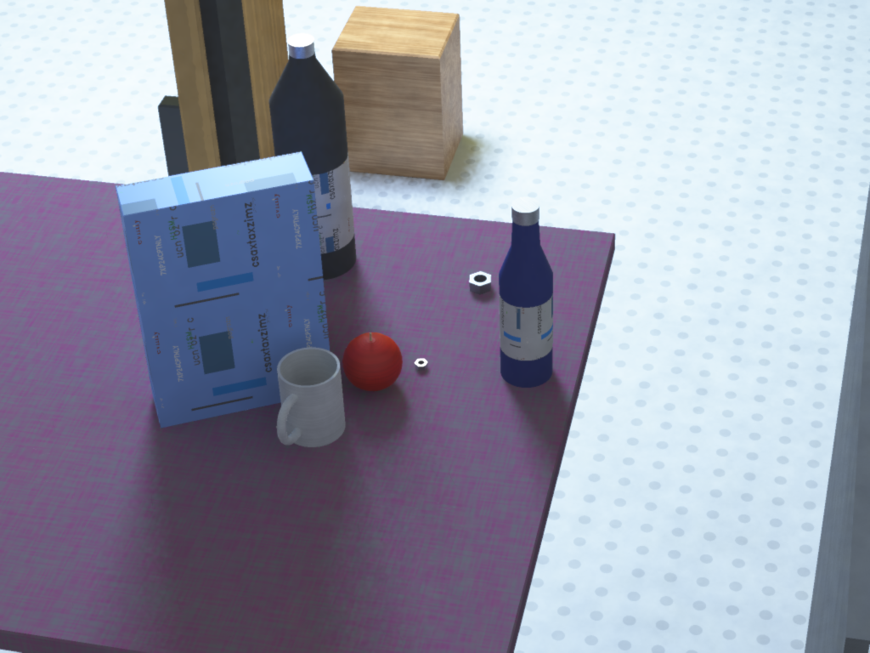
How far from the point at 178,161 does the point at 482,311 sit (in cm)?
174.7

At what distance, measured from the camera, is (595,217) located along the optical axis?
365.3 cm

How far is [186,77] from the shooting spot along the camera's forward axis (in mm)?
3286

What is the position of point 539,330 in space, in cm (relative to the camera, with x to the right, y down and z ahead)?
(11.6, 0.4, 195.5)

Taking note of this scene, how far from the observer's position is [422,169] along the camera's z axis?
148.47 inches

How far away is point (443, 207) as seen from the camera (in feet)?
12.15

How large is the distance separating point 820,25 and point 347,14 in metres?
1.16

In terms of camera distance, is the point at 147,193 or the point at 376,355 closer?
the point at 147,193

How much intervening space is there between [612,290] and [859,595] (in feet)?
6.47

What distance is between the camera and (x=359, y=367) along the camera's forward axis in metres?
1.97

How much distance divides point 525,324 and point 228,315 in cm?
32.7

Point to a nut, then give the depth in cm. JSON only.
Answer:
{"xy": [480, 282], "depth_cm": 214.0}

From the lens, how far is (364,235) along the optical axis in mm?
2250

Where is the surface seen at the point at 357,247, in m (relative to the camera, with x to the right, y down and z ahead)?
(-0.098, -0.101, 2.231)

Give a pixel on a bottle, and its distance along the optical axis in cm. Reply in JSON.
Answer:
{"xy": [322, 145], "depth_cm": 206.2}

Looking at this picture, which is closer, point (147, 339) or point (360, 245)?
point (147, 339)

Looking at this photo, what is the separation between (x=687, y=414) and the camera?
10.363 ft

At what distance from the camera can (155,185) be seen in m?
1.83

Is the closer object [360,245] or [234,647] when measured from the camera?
[234,647]
